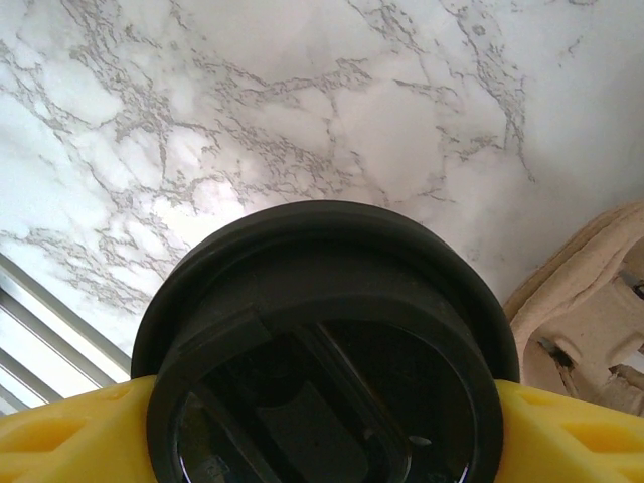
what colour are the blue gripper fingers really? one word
Yellow

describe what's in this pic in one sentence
A yellow-fingered gripper is around a round black lid over a white marble-patterned surface, with part of a brown molded cardboard tray at the right and metallic strips at the left.

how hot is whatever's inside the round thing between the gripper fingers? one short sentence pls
Can't tell the temperature from a photo.

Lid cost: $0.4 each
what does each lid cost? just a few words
$0.4 each

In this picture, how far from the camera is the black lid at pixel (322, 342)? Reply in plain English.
7.4 centimeters, roughly.

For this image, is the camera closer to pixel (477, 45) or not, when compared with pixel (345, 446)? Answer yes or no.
No

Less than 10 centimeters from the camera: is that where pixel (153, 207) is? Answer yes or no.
No

